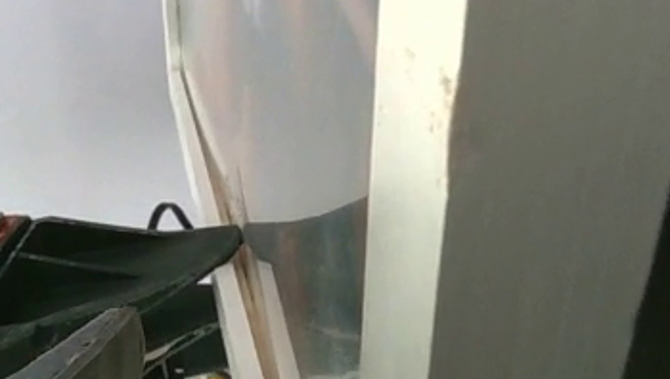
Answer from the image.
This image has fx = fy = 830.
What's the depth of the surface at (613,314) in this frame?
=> 2.8 in
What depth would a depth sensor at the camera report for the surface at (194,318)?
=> 11.7 in
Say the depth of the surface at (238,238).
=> 11.9 in
